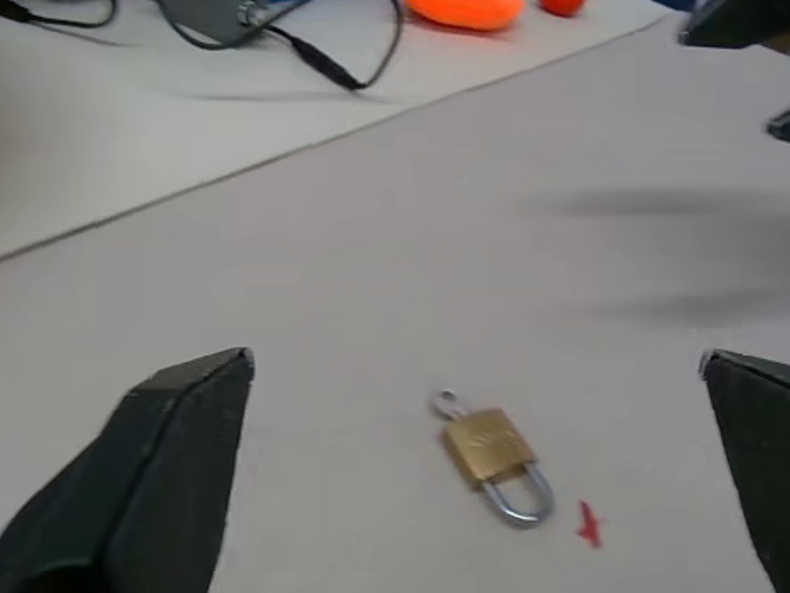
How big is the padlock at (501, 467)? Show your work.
True span: about 5.6 cm
Edge pixels: (443, 390), (541, 520)
Span in the image = sqrt((541 - 443)^2 + (520 - 390)^2) = 163 px
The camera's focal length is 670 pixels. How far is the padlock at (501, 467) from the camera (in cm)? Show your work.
Distance from the camera = focal length * true span / span in the image = 670 * 5.6 / 163 = 23.0 cm
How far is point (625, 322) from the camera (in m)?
0.282
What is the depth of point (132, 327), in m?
0.229
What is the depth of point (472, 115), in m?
0.406
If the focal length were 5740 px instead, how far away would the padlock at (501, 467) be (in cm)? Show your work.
Distance from the camera = focal length * true span / span in the image = 5740 * 5.6 / 163 = 197.2 cm
